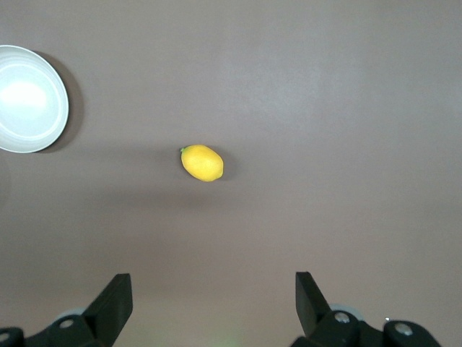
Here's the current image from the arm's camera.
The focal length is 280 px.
sensor-to-beige-pink plate seen at (29, 98) distance (m):
0.55
the lemon seen at (201, 163) span across (m):
0.08
